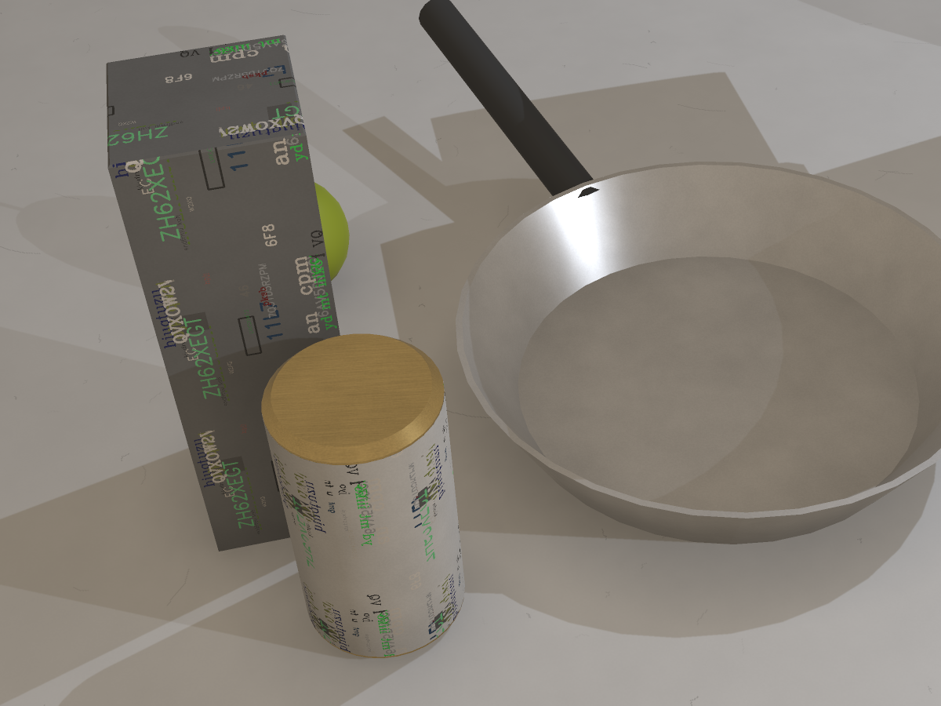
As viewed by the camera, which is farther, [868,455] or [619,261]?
[619,261]

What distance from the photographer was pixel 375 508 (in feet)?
1.622

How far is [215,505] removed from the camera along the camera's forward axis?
585 millimetres

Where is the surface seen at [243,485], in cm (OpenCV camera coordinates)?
(-9.4, 5.5, 58.0)

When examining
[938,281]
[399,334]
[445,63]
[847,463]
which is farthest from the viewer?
[445,63]

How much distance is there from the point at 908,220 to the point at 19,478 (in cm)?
43.8

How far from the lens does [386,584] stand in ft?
1.718

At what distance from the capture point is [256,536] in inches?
23.74

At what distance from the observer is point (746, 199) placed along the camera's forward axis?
716 millimetres

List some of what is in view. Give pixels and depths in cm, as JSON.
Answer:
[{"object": "box", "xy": [223, 252], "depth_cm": 50.0}, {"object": "can", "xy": [368, 491], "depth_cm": 48.8}]

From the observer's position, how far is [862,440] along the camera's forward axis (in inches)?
24.58

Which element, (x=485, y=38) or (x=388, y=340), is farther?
(x=485, y=38)

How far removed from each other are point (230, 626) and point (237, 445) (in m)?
0.076

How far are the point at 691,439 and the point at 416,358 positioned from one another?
17.5cm

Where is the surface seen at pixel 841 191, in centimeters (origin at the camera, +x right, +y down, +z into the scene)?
(18.5, -8.1, 69.5)

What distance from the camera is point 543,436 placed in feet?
2.094

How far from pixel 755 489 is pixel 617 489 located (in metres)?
0.060

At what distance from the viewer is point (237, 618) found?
0.578 metres
